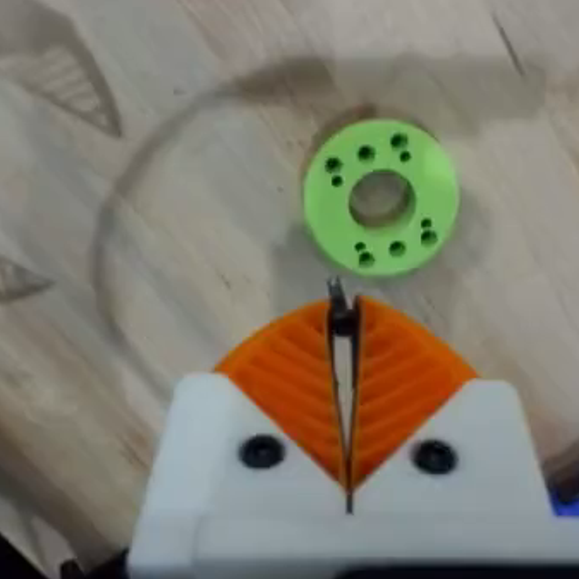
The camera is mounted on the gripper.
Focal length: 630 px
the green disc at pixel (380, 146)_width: 8.6 centimeters
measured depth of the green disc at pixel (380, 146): 34.3 centimeters
